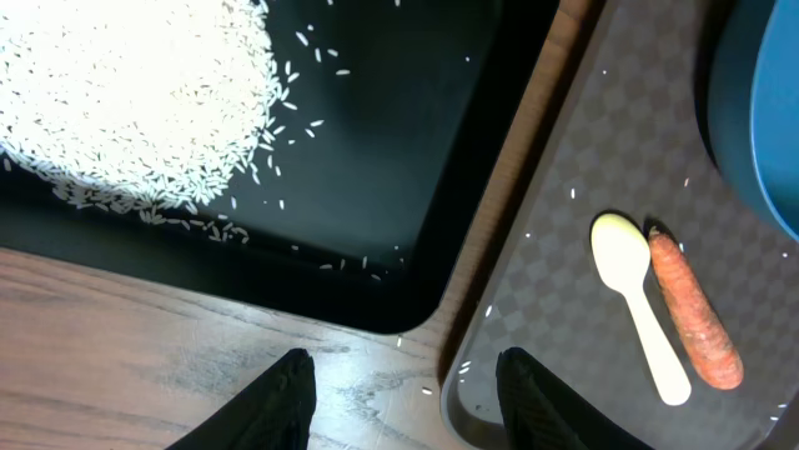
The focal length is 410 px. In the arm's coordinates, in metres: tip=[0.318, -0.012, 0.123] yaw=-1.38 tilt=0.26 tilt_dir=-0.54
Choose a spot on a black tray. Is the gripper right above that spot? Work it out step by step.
Black tray: at (381, 183)
Spot straight below the gripper: (358, 226)
Gap right in the image ≈ 0.013 m
Gap up in the image ≈ 0.024 m
Image right, in the arm's axes = (cos(yaw), sin(yaw)) = (cos(-1.38), sin(-1.38)) = (0.190, -0.982)
Image up, in the arm's axes = (-sin(yaw), cos(yaw)) = (0.982, 0.190)
Move = gap right · image right + gap up · image up = 0.013 · (0.190, -0.982) + 0.024 · (0.982, 0.190) = (0.026, -0.008) m
Target = tip + move = (0.318, -0.012) + (0.026, -0.008) = (0.344, -0.020) m
Distance to move = √(0.026² + (-0.008)²) = 0.027 m
Lined up (within 0.02 m)? 0.027 ≥ 0.02, so no
